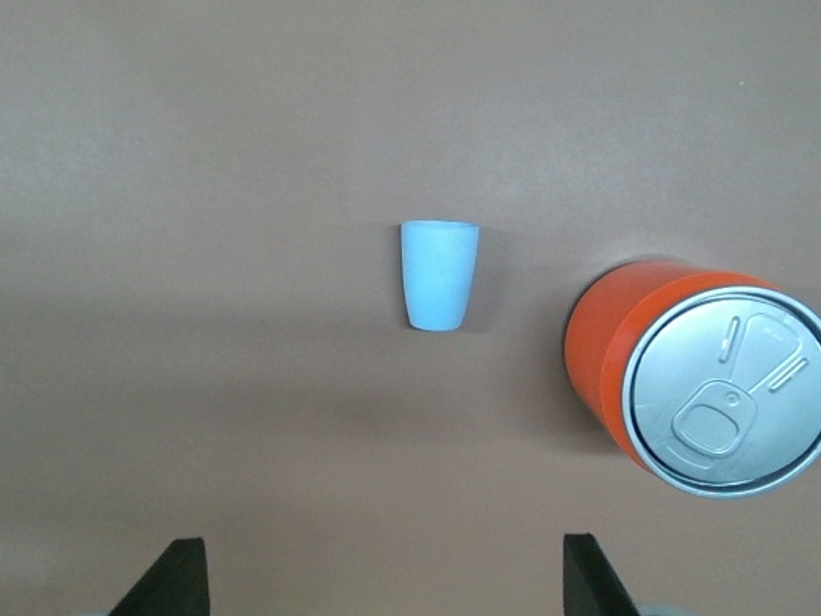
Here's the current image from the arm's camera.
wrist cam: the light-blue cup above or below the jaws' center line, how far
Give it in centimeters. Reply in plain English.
8.4 centimetres up in the tool frame.
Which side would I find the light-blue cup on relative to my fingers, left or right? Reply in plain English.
I'm going with right.
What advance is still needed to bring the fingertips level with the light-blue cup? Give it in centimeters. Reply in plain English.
Something like 43.6 centimetres.
